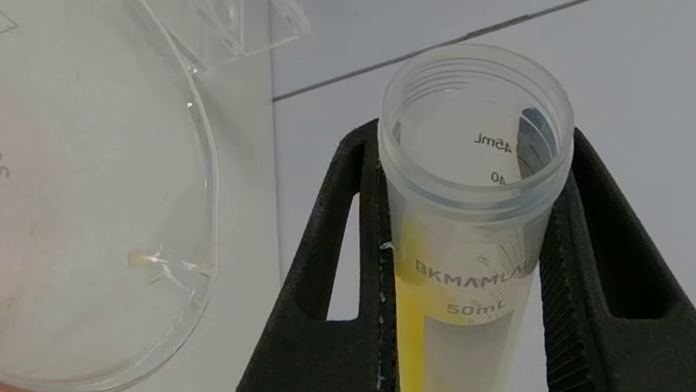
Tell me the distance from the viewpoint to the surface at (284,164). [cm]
Close to 41.6 centimetres.

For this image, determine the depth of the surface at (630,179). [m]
Depth: 0.314 metres.

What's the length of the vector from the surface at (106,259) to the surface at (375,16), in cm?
I get 26.3 centimetres.

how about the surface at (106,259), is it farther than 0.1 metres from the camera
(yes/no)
yes

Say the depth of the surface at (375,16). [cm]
Maybe 42.9 centimetres.

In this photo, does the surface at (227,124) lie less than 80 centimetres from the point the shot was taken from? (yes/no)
yes

